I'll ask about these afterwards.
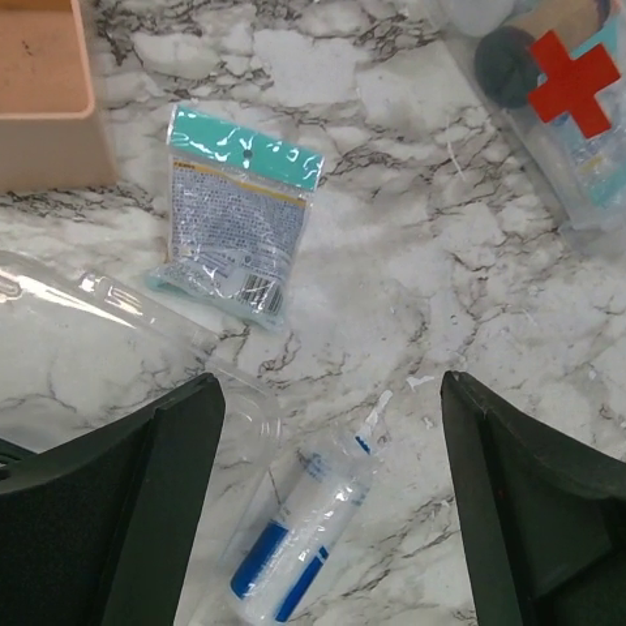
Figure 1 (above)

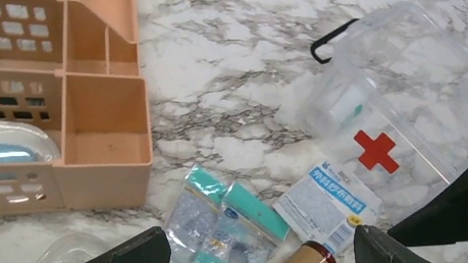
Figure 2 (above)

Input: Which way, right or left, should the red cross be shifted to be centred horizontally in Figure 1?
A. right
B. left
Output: B. left
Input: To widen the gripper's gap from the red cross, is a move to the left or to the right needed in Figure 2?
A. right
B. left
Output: B. left
